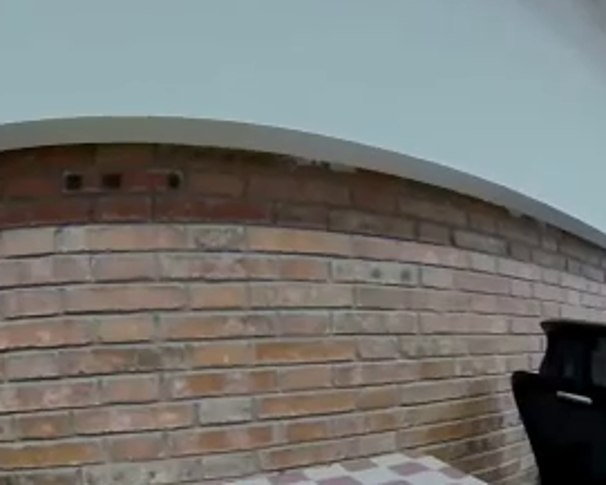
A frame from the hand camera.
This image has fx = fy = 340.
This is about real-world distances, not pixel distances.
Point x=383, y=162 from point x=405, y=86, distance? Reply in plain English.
About 192 millimeters, straight-line.

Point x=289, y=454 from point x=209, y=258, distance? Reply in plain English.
About 448 millimeters, straight-line.

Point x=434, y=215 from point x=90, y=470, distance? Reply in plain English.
About 995 millimeters, straight-line.

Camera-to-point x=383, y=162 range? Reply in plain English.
It's about 756 millimeters away.

